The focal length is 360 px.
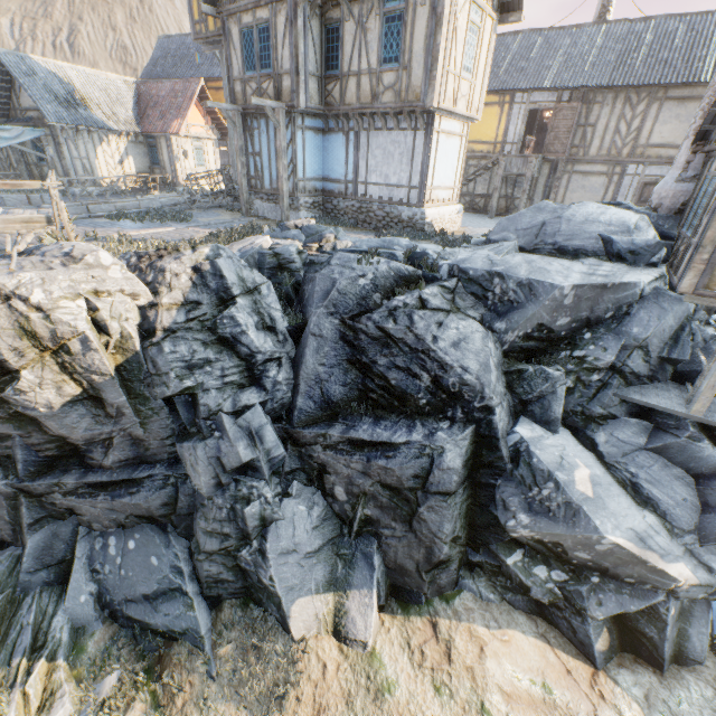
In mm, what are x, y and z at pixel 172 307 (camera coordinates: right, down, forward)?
(-4051, -1114, 7832)

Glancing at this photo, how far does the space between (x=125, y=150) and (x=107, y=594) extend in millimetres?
24426

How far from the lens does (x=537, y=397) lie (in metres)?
9.47

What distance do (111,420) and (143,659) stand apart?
5.36 m

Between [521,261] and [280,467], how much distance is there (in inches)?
324

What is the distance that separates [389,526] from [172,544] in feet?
17.1

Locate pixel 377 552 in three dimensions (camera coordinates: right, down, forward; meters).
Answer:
(0.49, 4.89, 9.02)

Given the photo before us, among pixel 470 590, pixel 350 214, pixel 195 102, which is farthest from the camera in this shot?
pixel 195 102

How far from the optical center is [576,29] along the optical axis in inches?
710

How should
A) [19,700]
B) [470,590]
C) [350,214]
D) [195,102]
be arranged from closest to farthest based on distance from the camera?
[19,700] → [470,590] → [350,214] → [195,102]

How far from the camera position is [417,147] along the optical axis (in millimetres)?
12422

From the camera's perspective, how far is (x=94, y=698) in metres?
7.09

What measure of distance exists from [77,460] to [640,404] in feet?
47.4

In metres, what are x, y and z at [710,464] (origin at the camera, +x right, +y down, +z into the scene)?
(9.37, 2.84, 9.50)

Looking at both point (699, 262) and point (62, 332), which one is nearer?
point (62, 332)

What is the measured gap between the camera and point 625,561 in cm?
862

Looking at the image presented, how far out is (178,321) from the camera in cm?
771

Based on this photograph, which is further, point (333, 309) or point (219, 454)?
point (333, 309)

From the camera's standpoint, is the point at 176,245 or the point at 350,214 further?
the point at 350,214

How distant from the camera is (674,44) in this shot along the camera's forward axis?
15617 millimetres

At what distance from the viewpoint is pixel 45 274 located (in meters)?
6.77

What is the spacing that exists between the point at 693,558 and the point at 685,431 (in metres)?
3.24

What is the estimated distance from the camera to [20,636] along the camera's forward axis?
7.62m
